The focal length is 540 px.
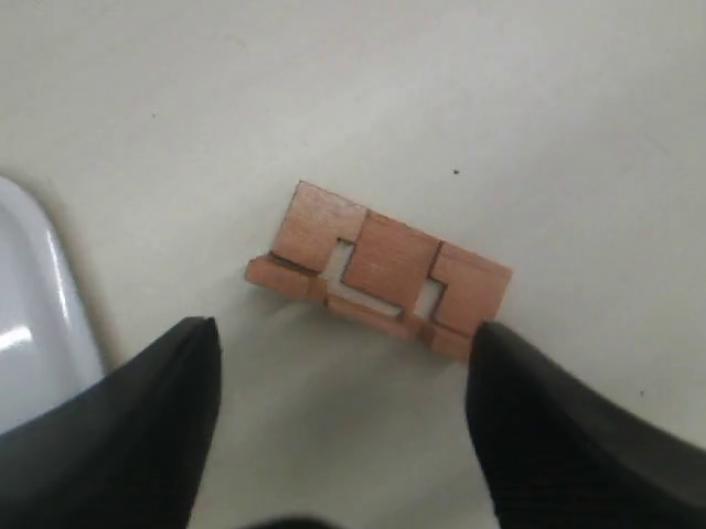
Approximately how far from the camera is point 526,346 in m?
0.104

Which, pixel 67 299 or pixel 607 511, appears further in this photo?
pixel 67 299

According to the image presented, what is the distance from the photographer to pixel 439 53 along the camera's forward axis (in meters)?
0.176

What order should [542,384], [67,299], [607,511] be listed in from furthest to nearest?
[67,299], [542,384], [607,511]

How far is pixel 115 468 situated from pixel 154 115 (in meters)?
0.128

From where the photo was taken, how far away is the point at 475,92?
0.177 meters

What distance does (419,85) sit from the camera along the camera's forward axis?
0.176 meters

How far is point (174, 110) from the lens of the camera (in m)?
0.172

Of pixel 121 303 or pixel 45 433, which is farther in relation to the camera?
pixel 121 303

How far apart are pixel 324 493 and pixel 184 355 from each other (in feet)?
0.334

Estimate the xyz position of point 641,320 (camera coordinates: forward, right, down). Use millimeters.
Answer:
(179, 95, 26)

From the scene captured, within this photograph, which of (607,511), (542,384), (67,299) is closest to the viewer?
(607,511)

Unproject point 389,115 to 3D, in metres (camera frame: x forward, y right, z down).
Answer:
(0.175, 0.013, -0.040)

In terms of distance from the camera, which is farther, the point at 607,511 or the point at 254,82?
the point at 254,82

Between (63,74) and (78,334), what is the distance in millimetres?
81

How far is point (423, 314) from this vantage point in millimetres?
176

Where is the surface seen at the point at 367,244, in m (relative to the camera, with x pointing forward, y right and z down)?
(0.172, 0.005, 0.001)

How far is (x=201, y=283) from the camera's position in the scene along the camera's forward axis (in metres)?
0.173

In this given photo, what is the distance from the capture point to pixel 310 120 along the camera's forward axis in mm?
174

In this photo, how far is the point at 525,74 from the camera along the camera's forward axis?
0.177 metres

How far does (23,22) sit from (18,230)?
0.066 metres

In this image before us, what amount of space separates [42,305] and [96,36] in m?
0.085

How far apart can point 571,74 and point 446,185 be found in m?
0.054
